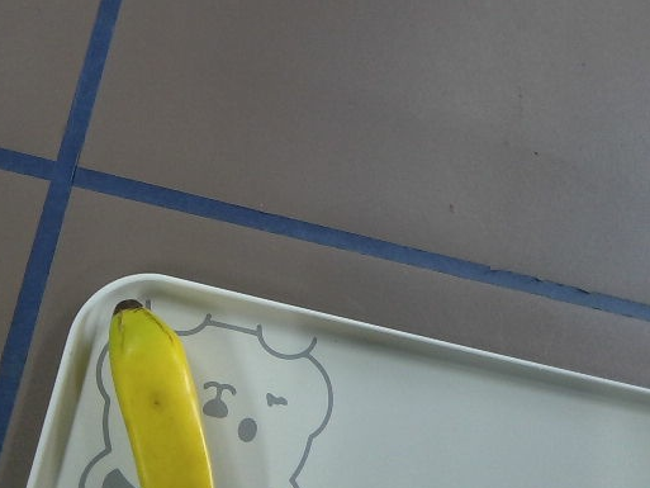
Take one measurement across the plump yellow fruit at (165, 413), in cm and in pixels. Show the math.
Physical size ≈ 2.9 cm
Opposite edges: (126, 423), (198, 406)
Size in pixels = √((198 - 126)² + (423 - 406)²) = 74 px
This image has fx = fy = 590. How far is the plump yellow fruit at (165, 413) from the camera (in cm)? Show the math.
Depth = focal length × physical size / size in pixels = 590 × 2.9 / 74 = 23.1 cm
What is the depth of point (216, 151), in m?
0.302
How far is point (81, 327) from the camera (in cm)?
25.8
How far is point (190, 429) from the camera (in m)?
0.233
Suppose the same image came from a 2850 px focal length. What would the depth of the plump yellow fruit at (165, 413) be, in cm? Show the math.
Depth = focal length × physical size / size in pixels = 2850 × 2.9 / 74 = 111.7 cm
